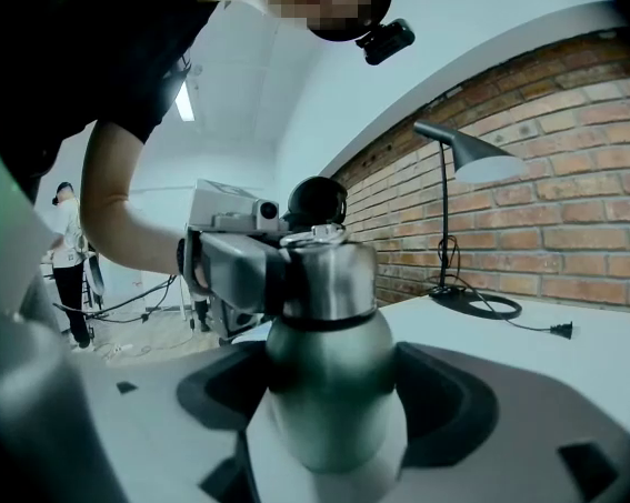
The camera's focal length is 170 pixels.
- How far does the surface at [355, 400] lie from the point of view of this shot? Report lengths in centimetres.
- 7.1 centimetres
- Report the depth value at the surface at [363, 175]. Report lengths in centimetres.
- 88.6 centimetres
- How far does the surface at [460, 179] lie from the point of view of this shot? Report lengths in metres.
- 0.292 metres
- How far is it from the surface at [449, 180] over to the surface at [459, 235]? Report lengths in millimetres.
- 192 millimetres
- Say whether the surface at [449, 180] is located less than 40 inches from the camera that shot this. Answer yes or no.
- yes
